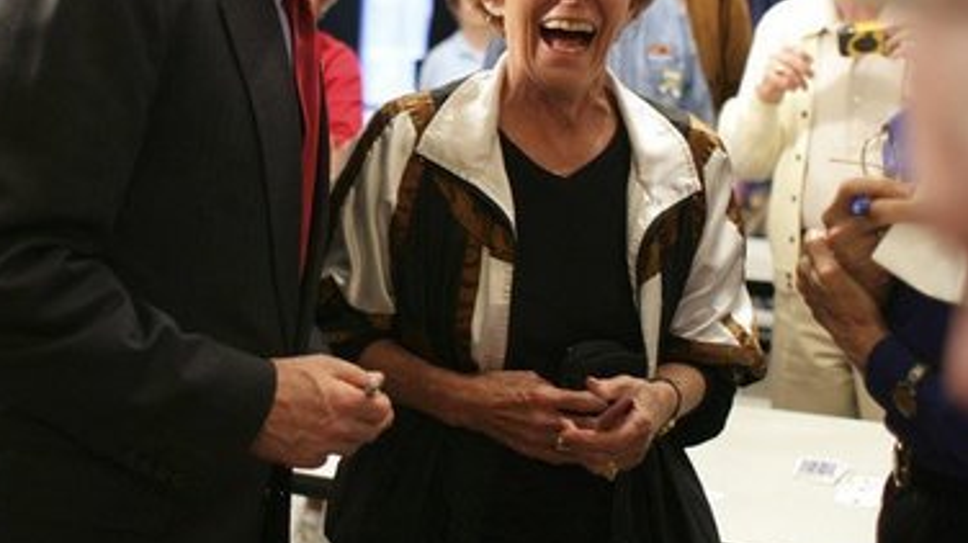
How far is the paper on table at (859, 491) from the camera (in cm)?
227.0
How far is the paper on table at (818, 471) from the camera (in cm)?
237.3
